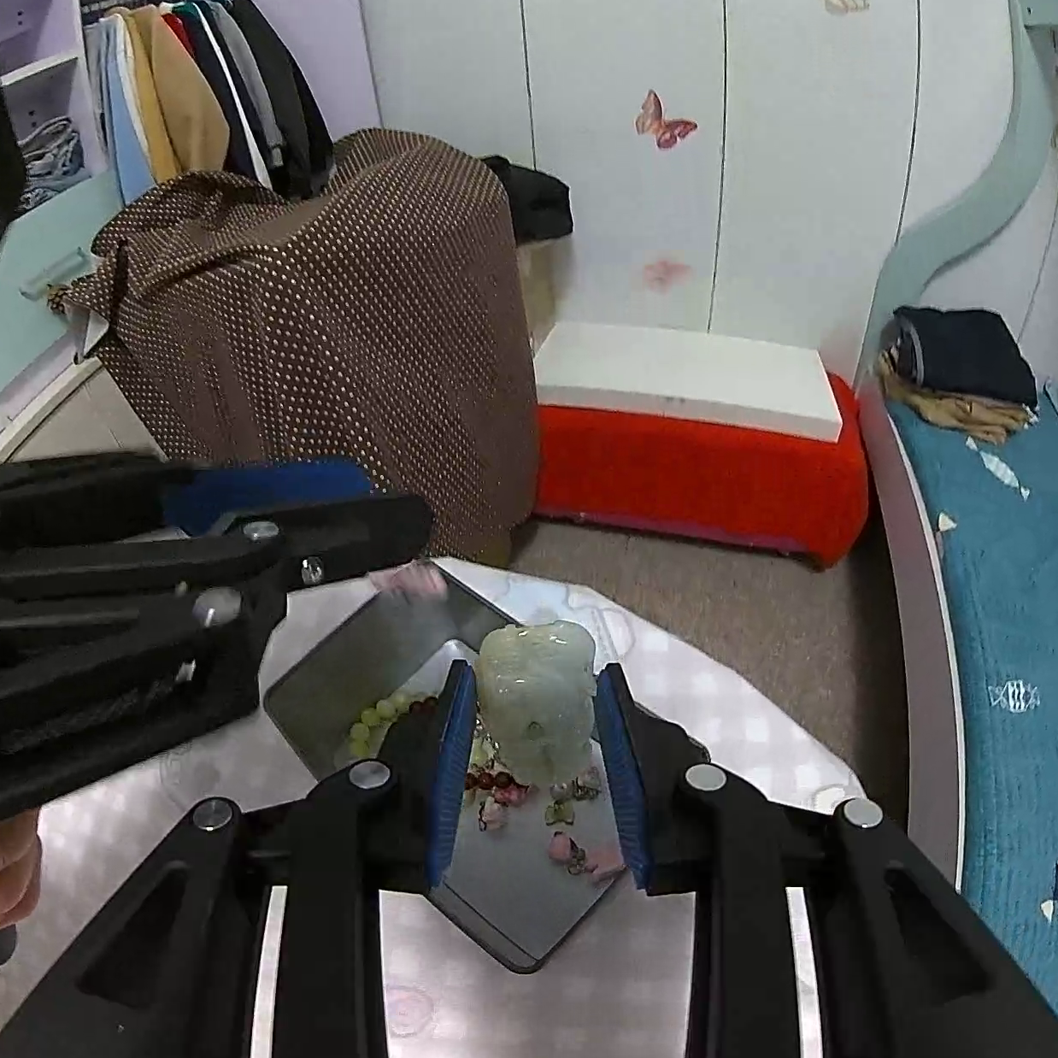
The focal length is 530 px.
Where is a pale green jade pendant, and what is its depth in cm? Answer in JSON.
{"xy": [535, 700], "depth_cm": 11.8}
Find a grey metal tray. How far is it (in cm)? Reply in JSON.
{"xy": [330, 674], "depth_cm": 20.6}
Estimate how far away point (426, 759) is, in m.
0.082
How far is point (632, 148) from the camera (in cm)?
83.8
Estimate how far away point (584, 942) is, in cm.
16.8
